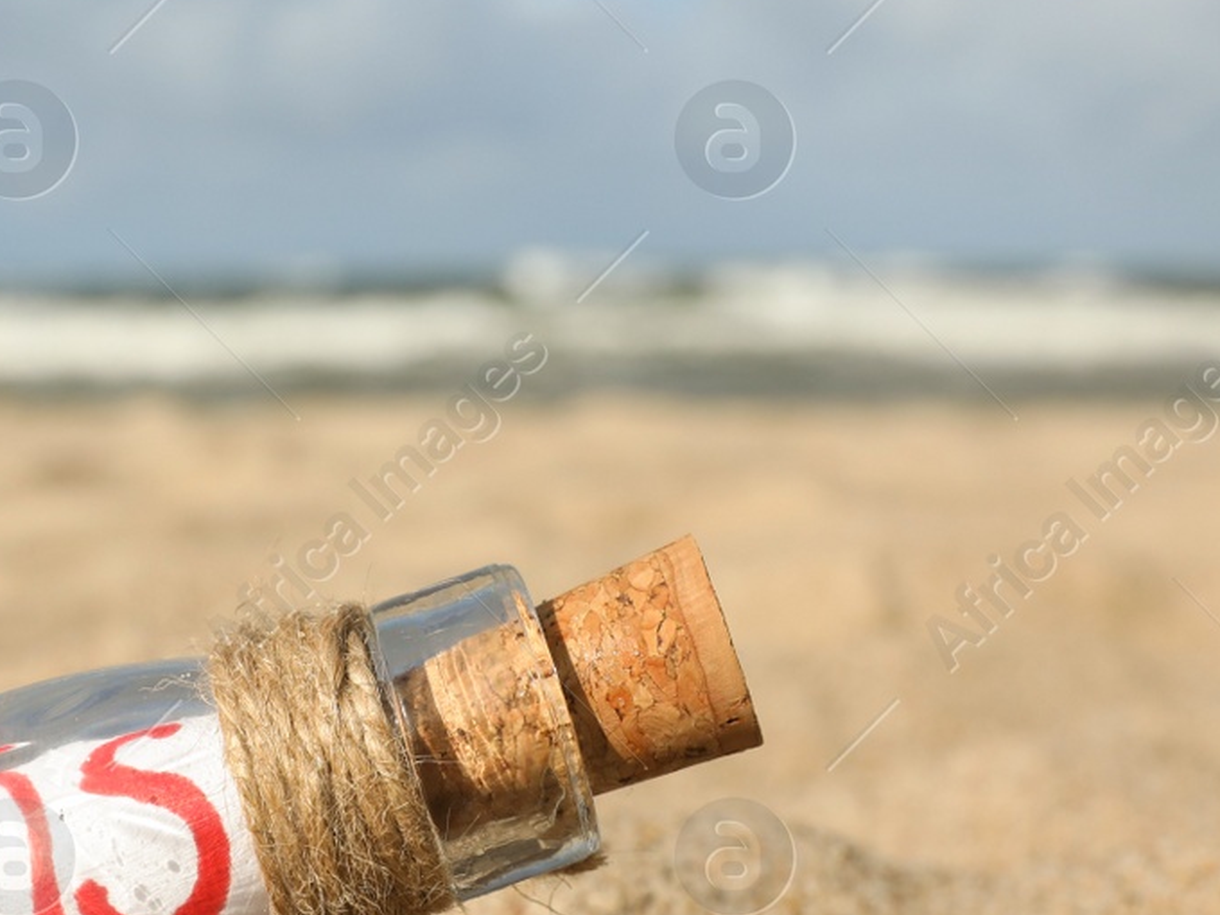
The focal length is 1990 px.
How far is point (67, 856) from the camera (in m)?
0.172
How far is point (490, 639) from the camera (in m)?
0.176
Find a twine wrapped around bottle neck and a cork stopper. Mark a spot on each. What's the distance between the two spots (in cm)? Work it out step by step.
Twine wrapped around bottle neck: pixel (327, 786), depth ≈ 16.7 cm
Cork stopper: pixel (585, 686), depth ≈ 17.6 cm
Difference in the image plane ≈ 2.4 cm
Depth difference = 17.6 - 16.7 = 0.9 cm
Distance = sqrt(difference in the image plane^2 + depth difference^2) = sqrt(2.4^2 + 0.9^2) = 2.6 cm
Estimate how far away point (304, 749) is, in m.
0.168
